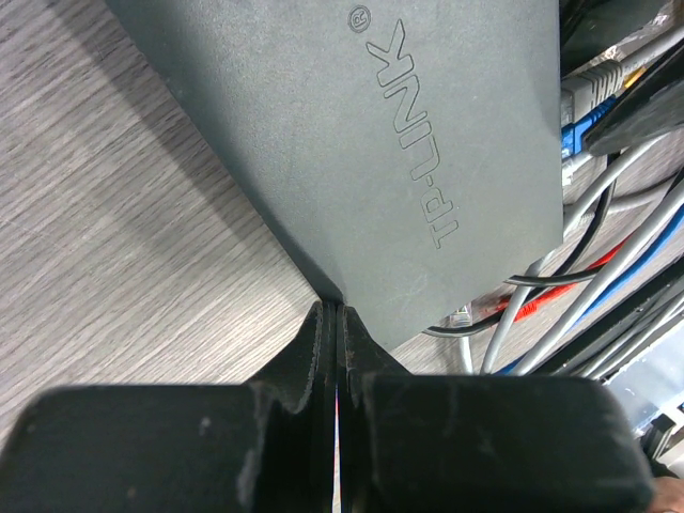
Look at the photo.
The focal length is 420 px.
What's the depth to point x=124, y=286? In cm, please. 14.0
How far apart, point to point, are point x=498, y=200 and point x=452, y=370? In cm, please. 17.0
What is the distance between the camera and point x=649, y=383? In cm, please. 55.2
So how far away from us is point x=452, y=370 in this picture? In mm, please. 286
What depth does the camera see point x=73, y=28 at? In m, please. 0.097
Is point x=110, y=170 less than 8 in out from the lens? yes
